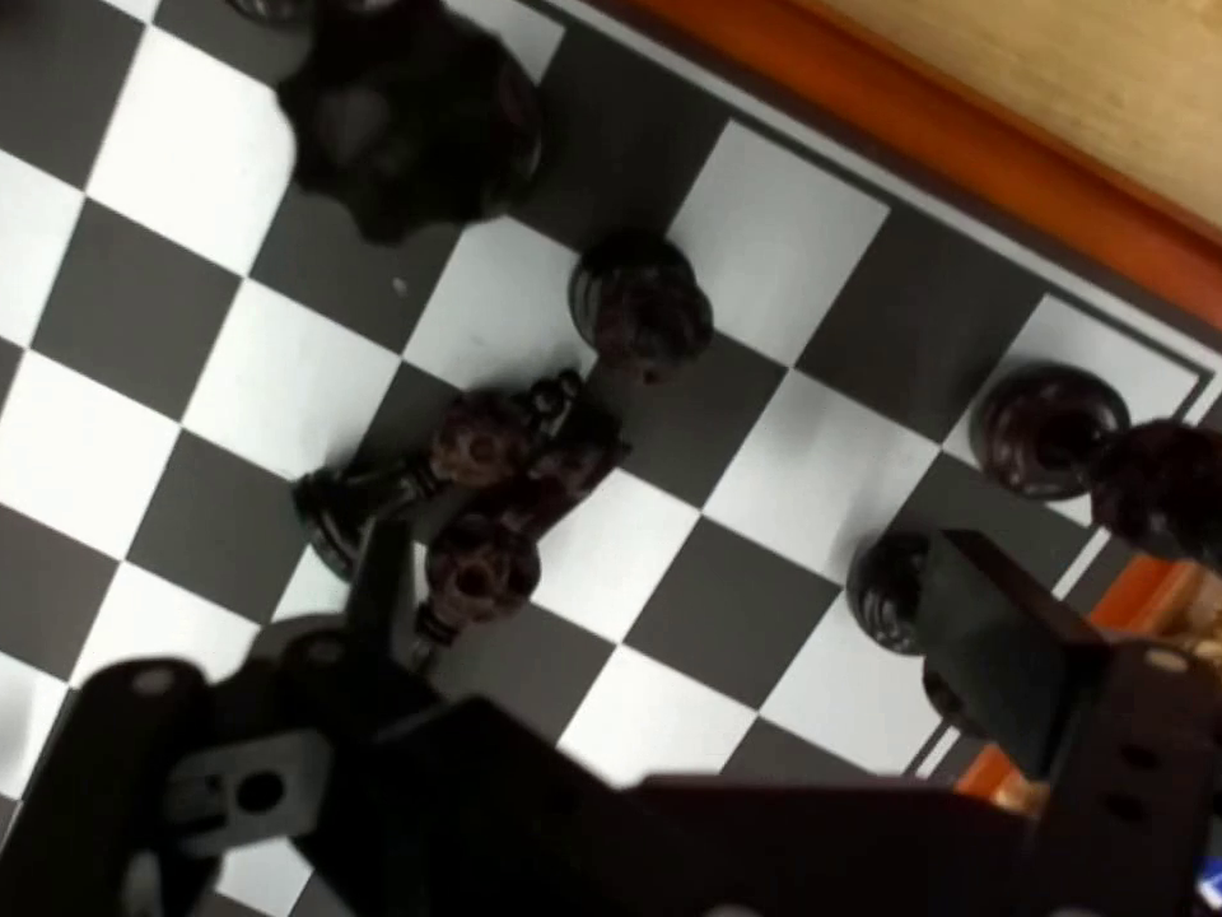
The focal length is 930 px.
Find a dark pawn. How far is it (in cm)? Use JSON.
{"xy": [638, 303], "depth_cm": 15.8}
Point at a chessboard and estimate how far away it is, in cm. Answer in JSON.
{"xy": [50, 333], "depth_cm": 21.8}
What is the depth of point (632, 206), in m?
0.204
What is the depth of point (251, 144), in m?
0.204
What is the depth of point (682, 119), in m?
0.199
